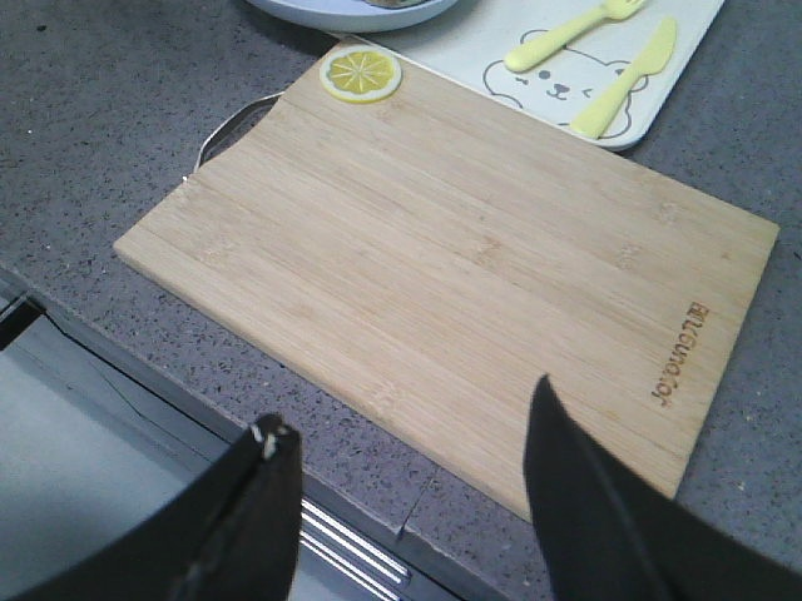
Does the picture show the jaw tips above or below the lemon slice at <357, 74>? The jaw tips appear below the lemon slice at <357, 74> in the picture.
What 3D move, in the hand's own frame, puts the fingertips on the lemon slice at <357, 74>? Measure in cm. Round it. The TCP reaches the lemon slice at <357, 74> after a tool-frame translation of 3 centimetres to the left, 6 centimetres up and 37 centimetres forward.
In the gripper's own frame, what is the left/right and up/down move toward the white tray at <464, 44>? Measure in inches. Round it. In the end effector's frame, pointing the fingers straight at the white tray at <464, 44> calls for a shift of 2 inches to the right and 3 inches up.
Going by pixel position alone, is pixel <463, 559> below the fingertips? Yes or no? Yes.
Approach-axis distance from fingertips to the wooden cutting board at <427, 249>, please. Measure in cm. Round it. 26 centimetres ahead.
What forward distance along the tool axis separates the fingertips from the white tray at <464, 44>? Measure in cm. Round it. I'd say 43 centimetres.
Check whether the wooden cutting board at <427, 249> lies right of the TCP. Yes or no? Yes.
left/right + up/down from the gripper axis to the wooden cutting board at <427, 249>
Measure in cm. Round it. The alignment correction needed for the wooden cutting board at <427, 249> in the gripper frame is 1 centimetre to the right and 4 centimetres down.
